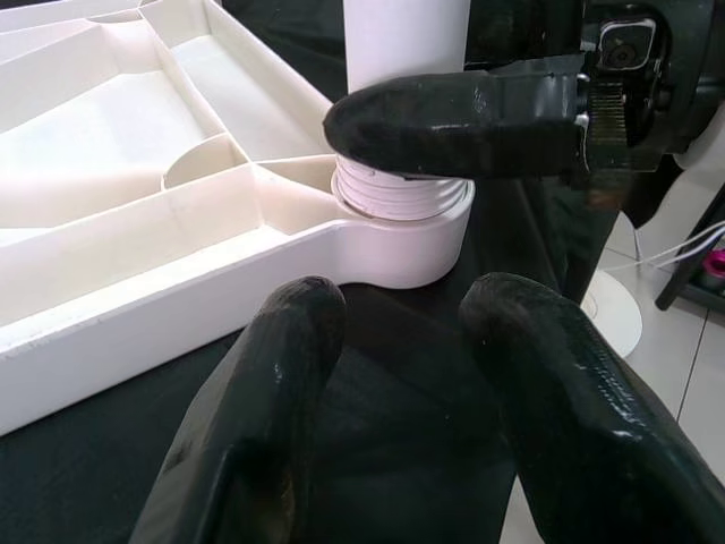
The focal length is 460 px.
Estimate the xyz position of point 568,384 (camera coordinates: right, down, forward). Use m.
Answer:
(0.026, 0.015, 0.061)

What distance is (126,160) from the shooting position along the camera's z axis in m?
0.17

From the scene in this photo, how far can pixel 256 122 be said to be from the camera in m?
0.19

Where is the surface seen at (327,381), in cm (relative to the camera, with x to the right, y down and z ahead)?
(-0.9, 2.4, 9.9)

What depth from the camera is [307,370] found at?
0.07 m

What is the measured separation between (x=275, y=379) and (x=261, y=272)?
0.04 metres

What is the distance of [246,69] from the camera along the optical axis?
0.21 meters

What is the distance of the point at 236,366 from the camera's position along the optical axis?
6.4cm

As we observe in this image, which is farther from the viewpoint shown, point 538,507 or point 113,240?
point 113,240

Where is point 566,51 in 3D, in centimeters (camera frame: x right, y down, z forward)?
(4.7, -5.1, 11.1)

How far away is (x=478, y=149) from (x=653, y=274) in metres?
1.08

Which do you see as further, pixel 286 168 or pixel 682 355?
pixel 682 355

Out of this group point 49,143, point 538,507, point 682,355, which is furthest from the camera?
point 682,355

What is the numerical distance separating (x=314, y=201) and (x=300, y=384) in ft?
0.20

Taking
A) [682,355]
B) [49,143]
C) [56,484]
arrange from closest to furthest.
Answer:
[56,484], [49,143], [682,355]

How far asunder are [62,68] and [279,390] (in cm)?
20.8

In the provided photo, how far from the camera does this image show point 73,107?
0.20m

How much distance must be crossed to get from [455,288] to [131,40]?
0.19 m

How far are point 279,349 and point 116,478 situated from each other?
2.30 inches

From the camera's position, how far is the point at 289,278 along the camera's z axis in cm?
10.8

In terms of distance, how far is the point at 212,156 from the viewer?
0.13 m

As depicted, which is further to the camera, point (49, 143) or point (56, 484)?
point (49, 143)

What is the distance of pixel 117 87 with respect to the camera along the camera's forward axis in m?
0.21
